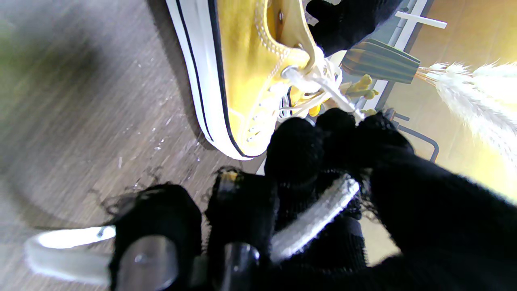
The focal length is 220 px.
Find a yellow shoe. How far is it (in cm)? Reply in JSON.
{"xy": [253, 55], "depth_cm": 12.8}
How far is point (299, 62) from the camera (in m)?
0.132
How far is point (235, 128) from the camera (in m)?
0.188
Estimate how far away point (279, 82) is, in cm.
14.8
